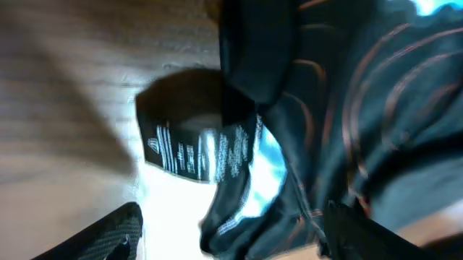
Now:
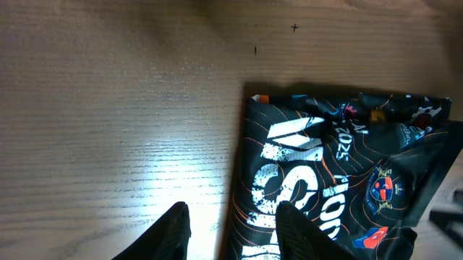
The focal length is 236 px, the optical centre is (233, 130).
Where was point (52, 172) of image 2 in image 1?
[121, 26]
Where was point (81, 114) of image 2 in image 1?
out of view
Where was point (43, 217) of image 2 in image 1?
[92, 133]
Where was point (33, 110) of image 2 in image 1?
out of view
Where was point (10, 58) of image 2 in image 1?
out of view
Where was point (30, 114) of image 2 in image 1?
out of view
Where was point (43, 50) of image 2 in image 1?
out of view
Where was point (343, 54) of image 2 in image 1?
out of view
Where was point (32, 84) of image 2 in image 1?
out of view
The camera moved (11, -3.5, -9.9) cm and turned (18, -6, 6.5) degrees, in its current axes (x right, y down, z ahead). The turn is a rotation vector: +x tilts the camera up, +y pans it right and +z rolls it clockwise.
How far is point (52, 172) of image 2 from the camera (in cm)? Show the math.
In image 1: (121, 26)
Lens distortion: small
With the camera's turn undone = (121, 26) rotated by (-18, 6, -6.5) degrees = (151, 119)
Disparity in x = 151 − 52 = 99 px
Pixels from centre = 151 − 233 = -82 px
Depth = (focal length × move right − pixels from centre × move ahead) ÷ disparity = (236 × 11 − (-82) × (-9.9)) ÷ 99 = (2596 − 811.8) ÷ 99 = 1784.2 ÷ 99 = 18.0 cm
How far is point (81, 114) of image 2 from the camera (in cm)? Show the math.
In image 1: out of view, so can't triangulate
Depth by eye ≈ 16.9 cm
